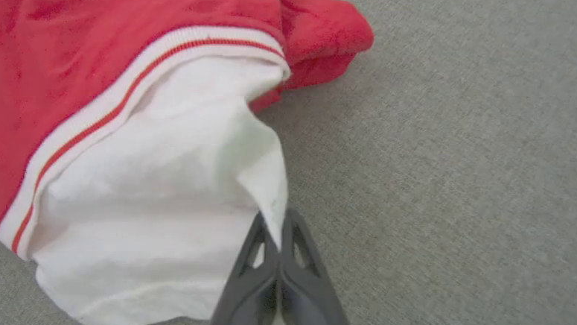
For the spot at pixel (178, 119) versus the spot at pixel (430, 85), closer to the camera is the spot at pixel (178, 119).
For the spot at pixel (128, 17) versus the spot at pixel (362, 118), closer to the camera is the spot at pixel (128, 17).
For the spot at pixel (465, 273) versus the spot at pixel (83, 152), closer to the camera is the spot at pixel (83, 152).
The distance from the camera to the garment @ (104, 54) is 6 in.
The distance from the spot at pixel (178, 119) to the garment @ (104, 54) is 2 in.
